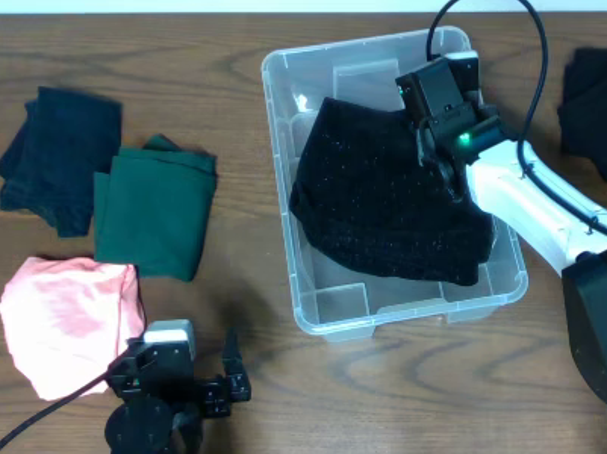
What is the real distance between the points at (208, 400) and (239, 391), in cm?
3.9
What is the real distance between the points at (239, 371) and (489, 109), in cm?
42.4
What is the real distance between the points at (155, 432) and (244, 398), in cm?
17.5
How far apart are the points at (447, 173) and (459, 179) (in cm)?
1.7
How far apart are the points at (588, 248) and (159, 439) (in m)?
0.384
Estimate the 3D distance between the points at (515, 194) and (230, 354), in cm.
33.8
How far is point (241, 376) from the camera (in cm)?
73.0
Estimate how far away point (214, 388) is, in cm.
70.3
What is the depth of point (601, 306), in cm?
50.9
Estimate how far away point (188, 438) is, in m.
0.673
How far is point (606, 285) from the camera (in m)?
0.507
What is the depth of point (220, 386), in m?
0.702
